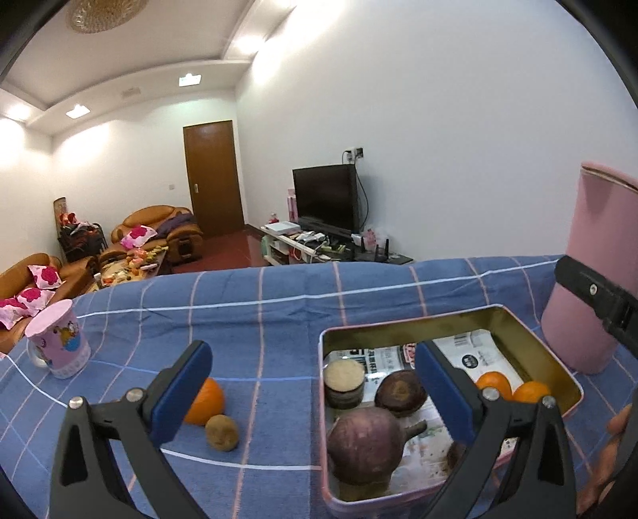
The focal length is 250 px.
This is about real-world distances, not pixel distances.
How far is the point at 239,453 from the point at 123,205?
173.27 inches

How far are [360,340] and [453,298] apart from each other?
0.412 ft

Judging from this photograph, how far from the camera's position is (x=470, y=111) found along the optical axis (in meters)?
0.74

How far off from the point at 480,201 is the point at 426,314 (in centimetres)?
96.3

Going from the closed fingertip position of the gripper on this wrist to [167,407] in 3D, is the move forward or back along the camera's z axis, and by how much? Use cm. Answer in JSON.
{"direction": "back", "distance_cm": 6.8}

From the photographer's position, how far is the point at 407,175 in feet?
3.96

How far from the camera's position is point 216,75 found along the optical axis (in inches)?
106.65

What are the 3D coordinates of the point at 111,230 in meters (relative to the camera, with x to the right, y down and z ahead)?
(-3.348, -0.710, 3.013)

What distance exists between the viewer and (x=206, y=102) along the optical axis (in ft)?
10.66

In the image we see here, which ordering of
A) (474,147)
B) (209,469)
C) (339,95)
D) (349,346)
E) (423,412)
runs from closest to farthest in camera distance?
(209,469)
(423,412)
(349,346)
(474,147)
(339,95)

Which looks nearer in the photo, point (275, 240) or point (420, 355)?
point (420, 355)

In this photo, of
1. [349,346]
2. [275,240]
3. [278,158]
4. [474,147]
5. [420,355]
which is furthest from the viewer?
[278,158]

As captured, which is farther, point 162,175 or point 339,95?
point 162,175

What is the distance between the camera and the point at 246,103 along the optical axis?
9.998ft

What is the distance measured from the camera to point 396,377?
0.17 metres

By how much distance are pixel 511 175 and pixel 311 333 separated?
104.4 centimetres

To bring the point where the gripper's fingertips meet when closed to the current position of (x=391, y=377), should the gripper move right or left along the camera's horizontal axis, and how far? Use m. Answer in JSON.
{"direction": "right", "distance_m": 0.061}

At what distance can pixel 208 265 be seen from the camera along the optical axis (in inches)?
114.02

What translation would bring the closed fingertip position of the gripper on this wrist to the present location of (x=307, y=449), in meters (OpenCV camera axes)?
(-0.003, 0.095, 0.015)

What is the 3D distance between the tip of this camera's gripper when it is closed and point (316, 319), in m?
0.12

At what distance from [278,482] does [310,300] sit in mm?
185

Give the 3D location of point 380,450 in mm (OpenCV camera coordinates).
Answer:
(37, 96, 104)

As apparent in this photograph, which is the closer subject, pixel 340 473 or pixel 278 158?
pixel 340 473

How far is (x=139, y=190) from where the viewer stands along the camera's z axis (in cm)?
314.1

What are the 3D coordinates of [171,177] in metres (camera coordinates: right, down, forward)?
(-2.363, -1.602, 3.397)

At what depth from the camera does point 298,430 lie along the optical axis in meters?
0.16

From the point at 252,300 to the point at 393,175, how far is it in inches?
51.24
